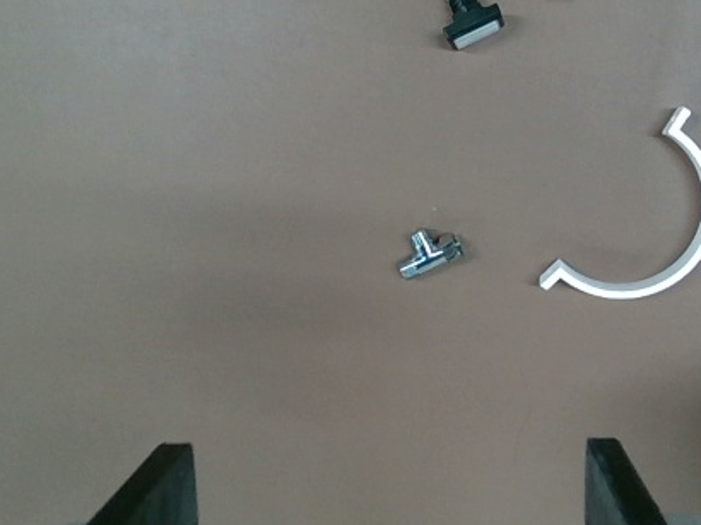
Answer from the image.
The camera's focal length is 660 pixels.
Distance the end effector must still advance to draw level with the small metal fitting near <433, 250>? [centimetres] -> around 42.6 cm
